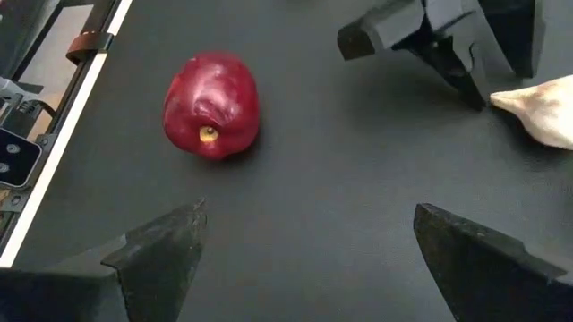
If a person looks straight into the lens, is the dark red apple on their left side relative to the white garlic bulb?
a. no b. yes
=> a
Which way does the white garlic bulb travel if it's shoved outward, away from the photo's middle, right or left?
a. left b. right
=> b
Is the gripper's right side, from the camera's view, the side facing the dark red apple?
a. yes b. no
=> b
